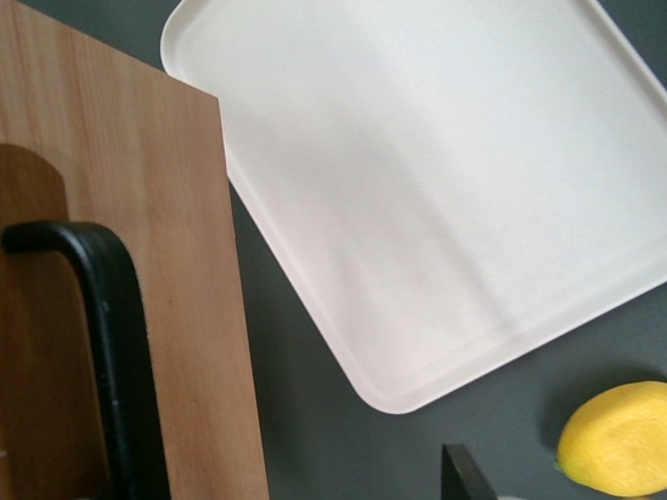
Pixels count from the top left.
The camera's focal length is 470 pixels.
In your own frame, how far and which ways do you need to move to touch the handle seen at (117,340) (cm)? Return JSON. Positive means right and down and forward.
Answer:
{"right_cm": -4.2, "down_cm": -4.6, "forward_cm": -3.4}
